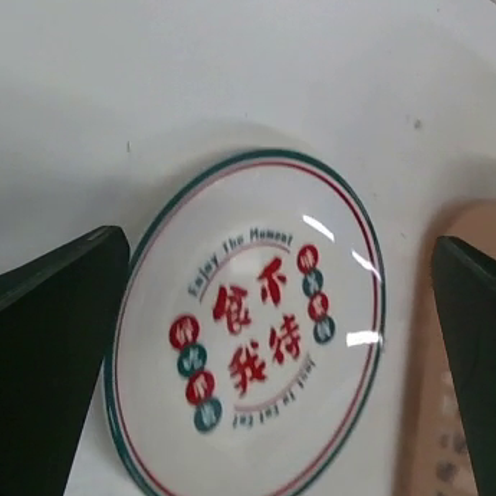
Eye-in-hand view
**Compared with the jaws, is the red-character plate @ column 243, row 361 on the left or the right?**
The red-character plate @ column 243, row 361? left.

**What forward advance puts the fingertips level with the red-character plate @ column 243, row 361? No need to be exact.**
Around 4 cm to go.

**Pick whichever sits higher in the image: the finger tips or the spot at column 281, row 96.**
In the image, the spot at column 281, row 96 appears higher than the finger tips.

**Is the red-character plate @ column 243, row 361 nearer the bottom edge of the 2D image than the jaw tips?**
Yes.

